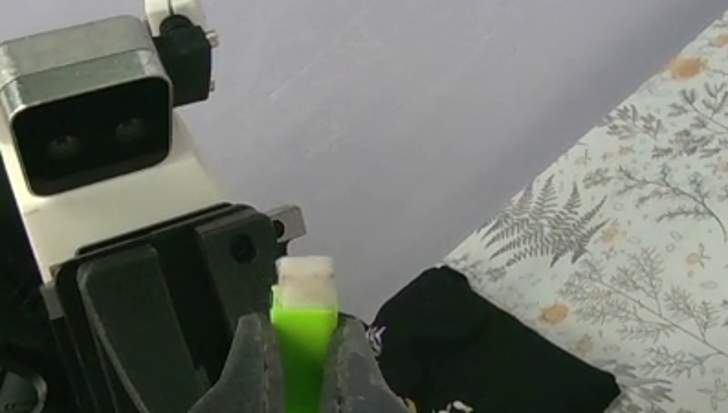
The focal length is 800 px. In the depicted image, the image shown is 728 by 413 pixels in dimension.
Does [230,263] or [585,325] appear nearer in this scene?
[230,263]

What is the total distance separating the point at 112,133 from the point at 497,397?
40.7cm

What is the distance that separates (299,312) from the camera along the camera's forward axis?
0.439ft

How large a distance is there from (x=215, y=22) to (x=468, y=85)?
243mm

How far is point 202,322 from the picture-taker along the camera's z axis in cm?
21.3

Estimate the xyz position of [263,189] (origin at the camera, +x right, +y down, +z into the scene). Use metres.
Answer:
(-0.093, -0.015, 0.726)

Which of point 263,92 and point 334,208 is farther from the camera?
point 334,208

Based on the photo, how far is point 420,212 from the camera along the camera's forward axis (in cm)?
78.8

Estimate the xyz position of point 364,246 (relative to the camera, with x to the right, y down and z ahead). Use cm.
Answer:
(-0.1, 4.0, 78.3)

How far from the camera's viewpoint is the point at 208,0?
0.651 m

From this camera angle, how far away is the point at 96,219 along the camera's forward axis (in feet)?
0.728

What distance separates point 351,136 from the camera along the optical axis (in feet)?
2.416

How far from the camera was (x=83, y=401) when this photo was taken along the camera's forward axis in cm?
23.1

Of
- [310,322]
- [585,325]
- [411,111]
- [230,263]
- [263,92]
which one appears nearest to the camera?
[310,322]

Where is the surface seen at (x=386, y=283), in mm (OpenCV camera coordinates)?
(21, 78, 806)

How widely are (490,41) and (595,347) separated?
0.310 meters

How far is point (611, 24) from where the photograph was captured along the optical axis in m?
0.783

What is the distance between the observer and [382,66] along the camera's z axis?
2.367ft

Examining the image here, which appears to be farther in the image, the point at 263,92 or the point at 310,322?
the point at 263,92

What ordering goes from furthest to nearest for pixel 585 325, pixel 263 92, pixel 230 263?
pixel 263 92
pixel 585 325
pixel 230 263

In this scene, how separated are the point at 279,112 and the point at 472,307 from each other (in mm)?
238

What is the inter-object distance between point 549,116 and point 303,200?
10.11 inches

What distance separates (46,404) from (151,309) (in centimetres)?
12.8
